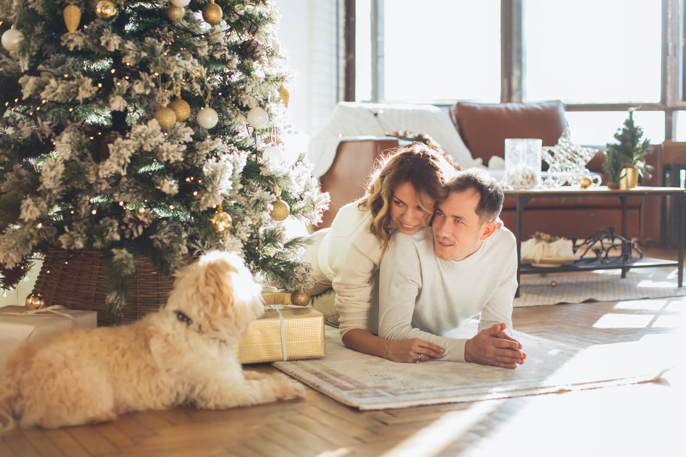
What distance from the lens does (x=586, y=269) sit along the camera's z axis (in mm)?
3393

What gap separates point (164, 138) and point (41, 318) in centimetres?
61

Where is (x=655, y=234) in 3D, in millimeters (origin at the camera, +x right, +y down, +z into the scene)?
(2087, 42, 4363)

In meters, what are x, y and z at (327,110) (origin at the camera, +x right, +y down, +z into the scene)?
(-0.15, -1.08, 5.96)

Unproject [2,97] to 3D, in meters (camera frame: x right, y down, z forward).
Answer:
(-0.99, -0.38, 1.90)

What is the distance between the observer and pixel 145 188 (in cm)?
186

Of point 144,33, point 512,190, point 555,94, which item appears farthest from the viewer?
point 555,94

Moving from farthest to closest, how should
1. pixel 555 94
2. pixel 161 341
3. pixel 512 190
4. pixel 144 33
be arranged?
1. pixel 555 94
2. pixel 512 190
3. pixel 144 33
4. pixel 161 341

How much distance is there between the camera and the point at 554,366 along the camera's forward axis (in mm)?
2006

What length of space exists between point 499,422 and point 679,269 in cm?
260

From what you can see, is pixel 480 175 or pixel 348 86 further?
pixel 348 86

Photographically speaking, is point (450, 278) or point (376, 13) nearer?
point (450, 278)

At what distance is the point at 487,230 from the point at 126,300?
3.64 ft

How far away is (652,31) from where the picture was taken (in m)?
5.65

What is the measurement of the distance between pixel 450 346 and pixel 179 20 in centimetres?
128

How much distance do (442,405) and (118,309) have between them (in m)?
0.90

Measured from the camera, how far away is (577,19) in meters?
5.82

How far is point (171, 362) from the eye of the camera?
1577 mm

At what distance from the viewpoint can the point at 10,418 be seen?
1.47m

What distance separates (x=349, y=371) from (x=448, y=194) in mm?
618

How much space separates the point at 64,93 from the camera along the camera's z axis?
1.76 m

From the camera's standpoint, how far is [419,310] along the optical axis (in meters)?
2.19

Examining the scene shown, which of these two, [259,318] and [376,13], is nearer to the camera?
[259,318]
